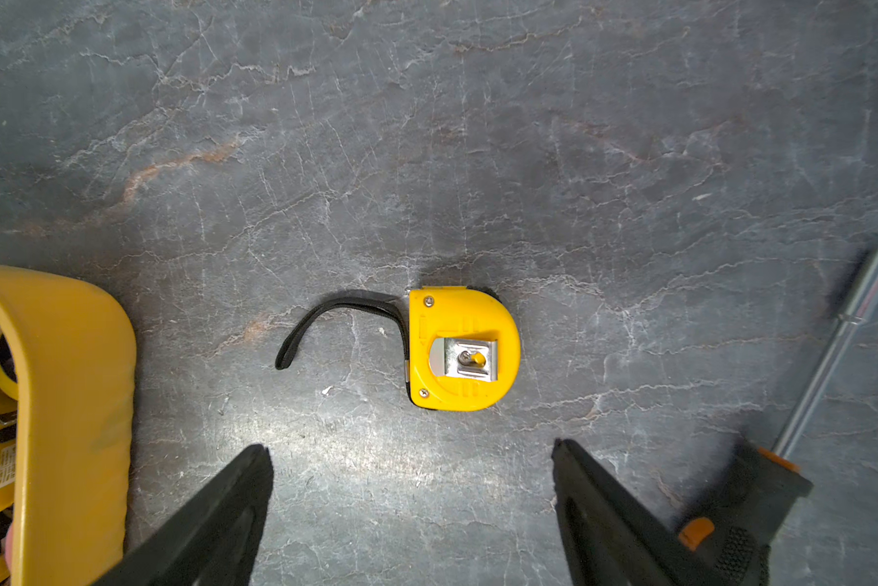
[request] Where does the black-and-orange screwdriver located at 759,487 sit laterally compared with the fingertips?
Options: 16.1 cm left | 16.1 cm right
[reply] 16.1 cm right
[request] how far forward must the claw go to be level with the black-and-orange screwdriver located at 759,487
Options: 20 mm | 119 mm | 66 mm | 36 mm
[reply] 36 mm
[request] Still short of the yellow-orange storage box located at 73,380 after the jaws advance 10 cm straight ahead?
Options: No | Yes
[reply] No
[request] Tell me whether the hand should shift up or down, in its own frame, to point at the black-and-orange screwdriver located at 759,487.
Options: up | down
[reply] down
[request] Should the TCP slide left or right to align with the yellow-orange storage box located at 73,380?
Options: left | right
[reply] left
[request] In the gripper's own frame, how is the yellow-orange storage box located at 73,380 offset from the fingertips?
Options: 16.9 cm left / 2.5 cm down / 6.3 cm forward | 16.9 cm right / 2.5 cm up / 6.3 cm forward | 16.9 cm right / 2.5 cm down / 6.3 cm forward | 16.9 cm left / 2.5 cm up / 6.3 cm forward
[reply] 16.9 cm left / 2.5 cm down / 6.3 cm forward
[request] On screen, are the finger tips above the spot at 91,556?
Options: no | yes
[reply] yes
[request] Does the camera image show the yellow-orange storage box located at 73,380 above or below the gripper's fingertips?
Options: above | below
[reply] above
